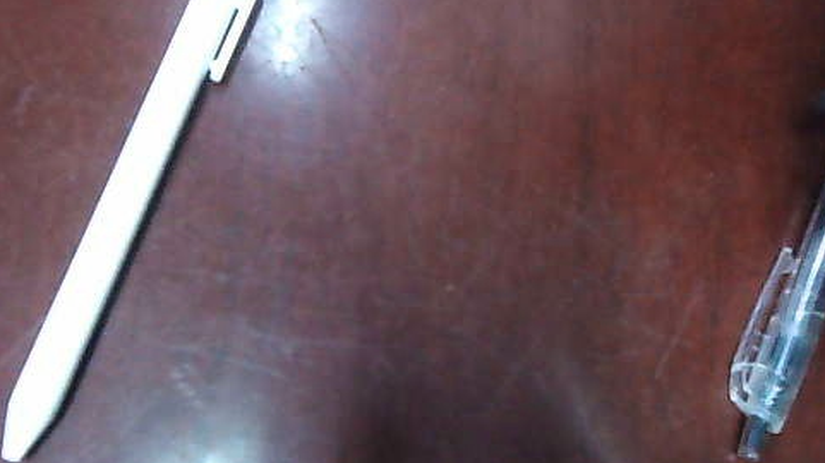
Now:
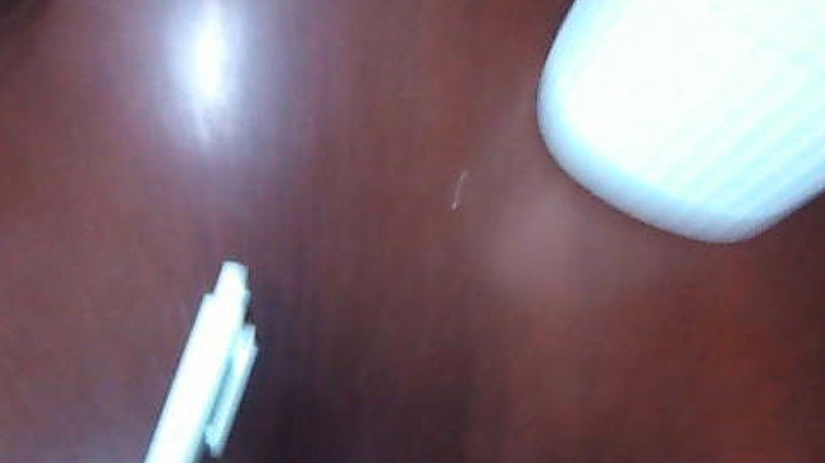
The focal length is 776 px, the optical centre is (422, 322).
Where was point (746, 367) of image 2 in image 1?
[736, 58]
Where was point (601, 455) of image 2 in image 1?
[579, 126]
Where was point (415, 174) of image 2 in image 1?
out of view
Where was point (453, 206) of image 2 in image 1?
out of view
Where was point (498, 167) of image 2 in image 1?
out of view
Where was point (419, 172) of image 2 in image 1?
out of view
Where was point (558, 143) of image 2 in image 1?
out of view
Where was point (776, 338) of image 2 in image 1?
[769, 34]
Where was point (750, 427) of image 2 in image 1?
[735, 113]
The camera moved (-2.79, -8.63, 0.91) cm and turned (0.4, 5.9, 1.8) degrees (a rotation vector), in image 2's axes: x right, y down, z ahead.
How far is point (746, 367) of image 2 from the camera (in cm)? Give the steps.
Same point in image 1: (736, 58)
Lens distortion: small
Corrected for the turn = (736, 58) rotated by (-0.4, -5.9, -1.8) degrees = (638, 65)
Shift in y = 65 - 367 = -302 px
Pixels from centre = 65 - 322 = -257 px
Depth = (focal length × move down - pixels from centre × move ahead) / shift = (776 × (-8.63) - (-257) × 0.91) / (-302) = (-6696.88 - (-233.87)) / (-302) = -6463.01 / (-302) = 21.4 cm
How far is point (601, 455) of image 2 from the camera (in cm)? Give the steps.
Same point in image 1: (579, 126)
Lens distortion: small
Corrected for the turn = (579, 126) rotated by (-0.4, -5.9, -1.8) degrees = (491, 131)
Shift in y = 131 - 455 = -324 px
Pixels from centre = 131 - 322 = -191 px
Depth = (focal length × move down - pixels from centre × move ahead) / shift = (776 × (-8.63) - (-191) × 0.91) / (-324) = (-6696.88 - (-173.81)) / (-324) = -6523.07 / (-324) = 20.1 cm
